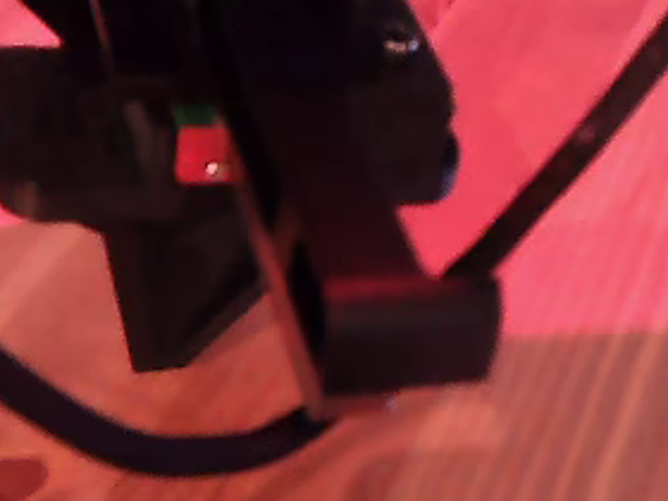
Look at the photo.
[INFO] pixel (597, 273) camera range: 0.240 m.
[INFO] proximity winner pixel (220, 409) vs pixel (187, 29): Pixel (187, 29).
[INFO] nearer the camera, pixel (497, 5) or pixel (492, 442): Pixel (492, 442).
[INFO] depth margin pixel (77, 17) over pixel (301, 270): 0.066 m.
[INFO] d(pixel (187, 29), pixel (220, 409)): 0.097 m.
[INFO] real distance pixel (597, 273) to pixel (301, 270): 0.150 m.
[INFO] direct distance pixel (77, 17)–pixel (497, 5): 0.160 m.
